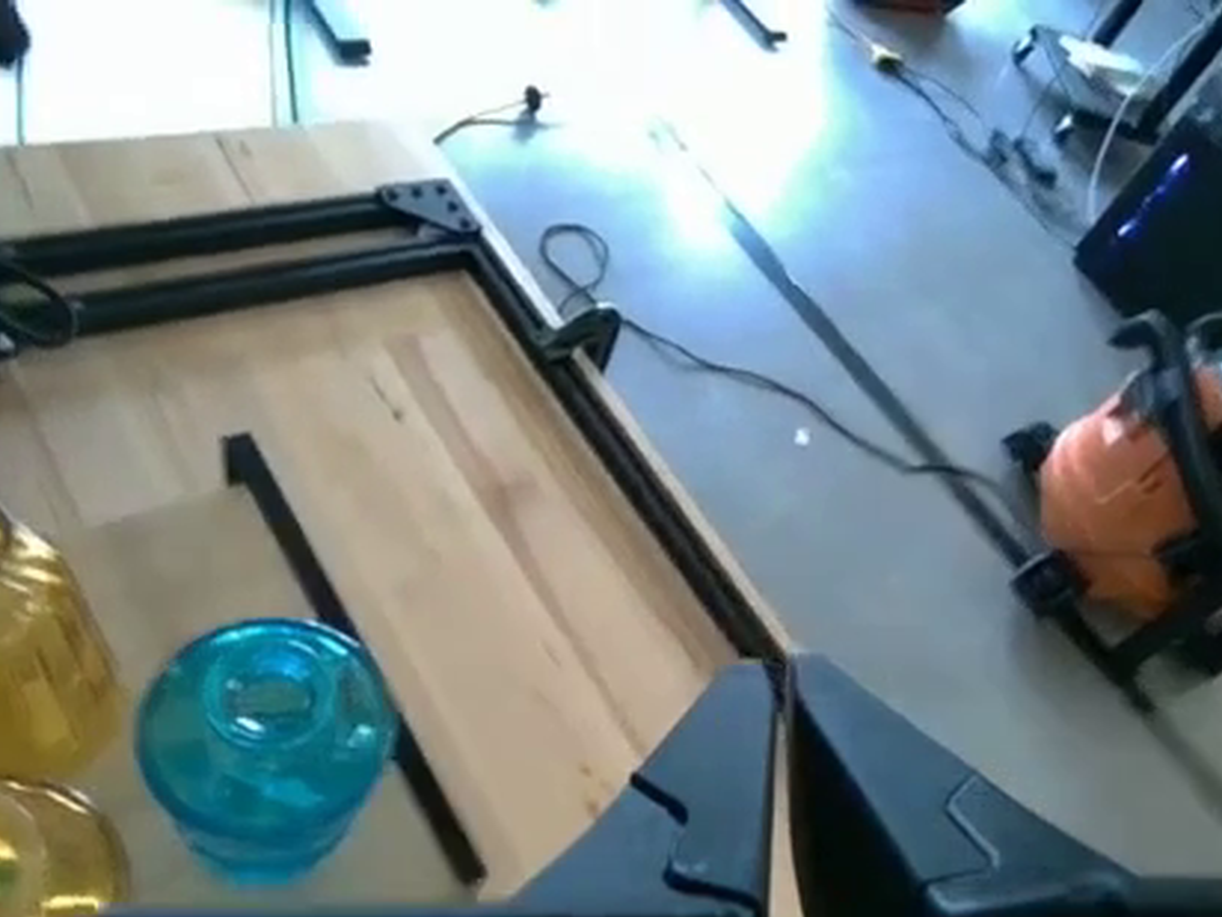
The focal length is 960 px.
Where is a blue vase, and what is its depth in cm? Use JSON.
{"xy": [268, 716], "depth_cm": 26.5}
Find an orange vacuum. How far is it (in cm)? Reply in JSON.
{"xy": [1196, 479], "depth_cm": 164.5}
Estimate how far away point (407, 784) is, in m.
0.34
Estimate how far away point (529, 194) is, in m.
2.19
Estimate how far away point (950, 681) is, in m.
1.79
